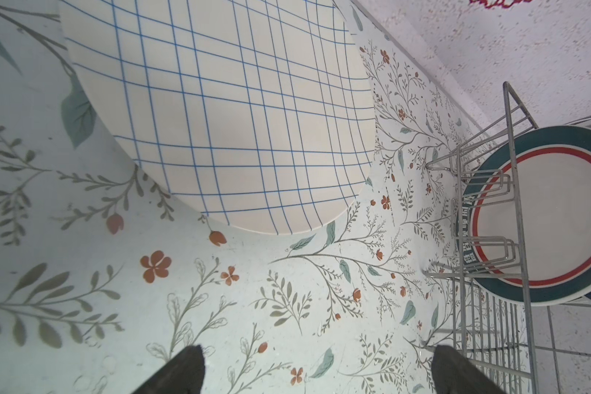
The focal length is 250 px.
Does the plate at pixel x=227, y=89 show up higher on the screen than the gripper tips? Yes.
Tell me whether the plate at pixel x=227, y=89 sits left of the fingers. Yes.
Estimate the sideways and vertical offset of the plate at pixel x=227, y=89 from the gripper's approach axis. You'd move 2.8 inches left and 3.4 inches up.
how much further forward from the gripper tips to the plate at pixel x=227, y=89 The plate at pixel x=227, y=89 is 5.6 inches ahead.
